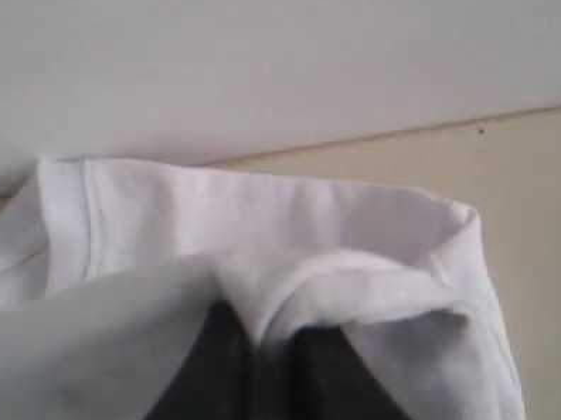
Query: Pixel (97, 13) is how far from the camera, in m?
Result: 0.189 meters
Query: Pixel (123, 167) is how far from the camera, in m?
Result: 0.266 meters
Query: Pixel (527, 94) is how far from the camera, in m?
Result: 0.244 meters
Query: Pixel (184, 201) is how far from the camera, in m?
Result: 0.261 meters
